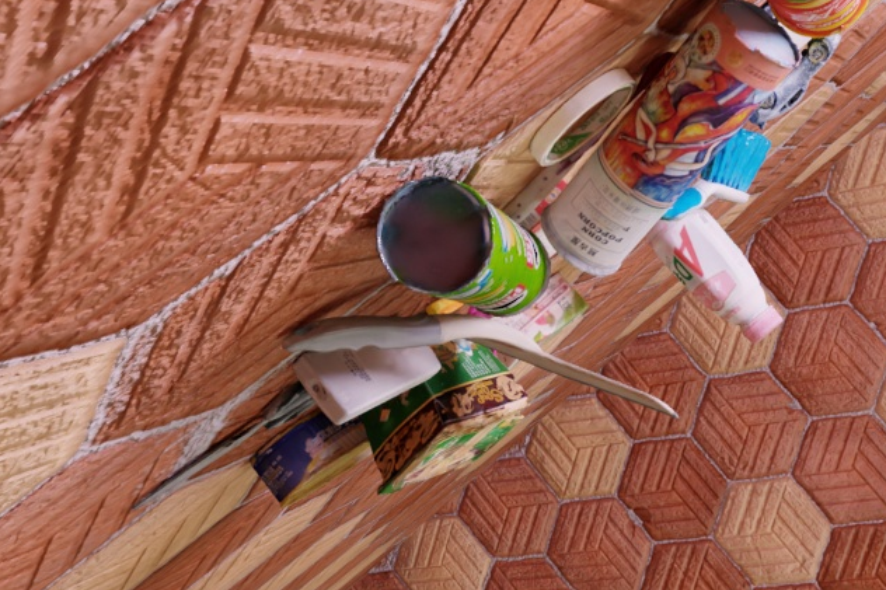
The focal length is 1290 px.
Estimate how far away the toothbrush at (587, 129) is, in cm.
94.0
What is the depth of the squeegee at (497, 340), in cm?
90.0
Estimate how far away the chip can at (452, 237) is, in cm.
84.1
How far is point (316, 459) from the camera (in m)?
1.105
